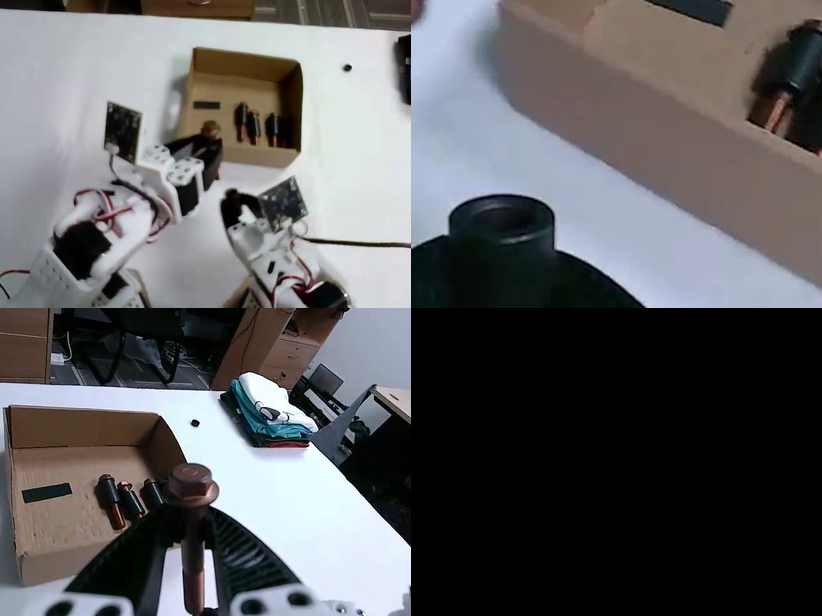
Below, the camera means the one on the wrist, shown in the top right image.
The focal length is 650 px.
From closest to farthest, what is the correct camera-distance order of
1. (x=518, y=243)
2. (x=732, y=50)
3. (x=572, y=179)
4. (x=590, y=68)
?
(x=518, y=243), (x=590, y=68), (x=572, y=179), (x=732, y=50)

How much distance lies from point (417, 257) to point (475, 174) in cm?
15.2

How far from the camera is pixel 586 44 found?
23.6cm

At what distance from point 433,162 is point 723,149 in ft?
0.406

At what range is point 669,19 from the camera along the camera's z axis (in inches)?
13.11

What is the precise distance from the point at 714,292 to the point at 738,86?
0.103 m

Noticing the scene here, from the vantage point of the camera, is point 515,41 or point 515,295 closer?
point 515,295

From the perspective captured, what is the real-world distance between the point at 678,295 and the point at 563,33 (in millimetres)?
109

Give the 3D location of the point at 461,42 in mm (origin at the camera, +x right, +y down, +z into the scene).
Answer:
(-76, -55, 316)

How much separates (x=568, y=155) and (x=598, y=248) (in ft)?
0.153

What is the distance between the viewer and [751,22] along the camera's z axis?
33.7cm

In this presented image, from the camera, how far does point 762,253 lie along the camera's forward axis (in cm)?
27.0

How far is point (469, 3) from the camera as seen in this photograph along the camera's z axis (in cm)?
33.1

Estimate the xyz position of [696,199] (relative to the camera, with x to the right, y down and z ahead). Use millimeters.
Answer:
(32, 18, 268)

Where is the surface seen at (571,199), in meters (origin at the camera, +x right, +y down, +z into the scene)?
(-0.019, 0.019, 0.276)

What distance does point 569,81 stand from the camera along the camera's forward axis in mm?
256

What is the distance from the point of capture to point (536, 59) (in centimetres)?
25.8

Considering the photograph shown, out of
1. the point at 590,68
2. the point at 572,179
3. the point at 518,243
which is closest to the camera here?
the point at 518,243

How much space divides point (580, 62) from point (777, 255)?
0.107m

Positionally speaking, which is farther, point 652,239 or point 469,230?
point 652,239

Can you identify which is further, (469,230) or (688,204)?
(688,204)

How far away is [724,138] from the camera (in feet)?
0.764

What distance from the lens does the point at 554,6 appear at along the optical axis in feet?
0.943
